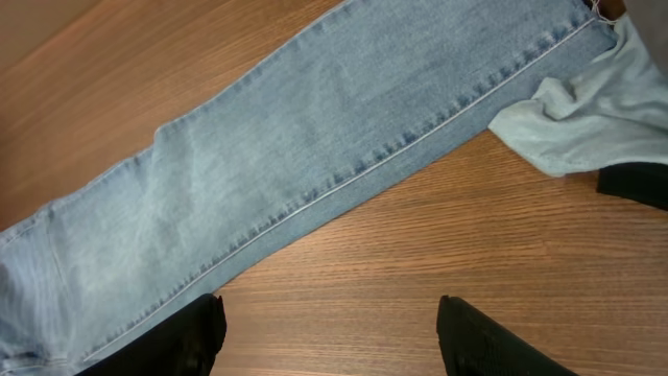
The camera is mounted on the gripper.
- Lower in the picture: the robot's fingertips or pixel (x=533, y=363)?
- Pixel (x=533, y=363)
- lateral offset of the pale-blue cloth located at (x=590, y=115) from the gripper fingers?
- Right 16.1 cm
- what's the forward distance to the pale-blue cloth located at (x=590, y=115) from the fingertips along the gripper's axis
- 13.8 cm
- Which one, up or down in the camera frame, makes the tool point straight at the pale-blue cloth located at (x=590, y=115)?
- Up
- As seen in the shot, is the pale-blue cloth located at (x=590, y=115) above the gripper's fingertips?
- Yes
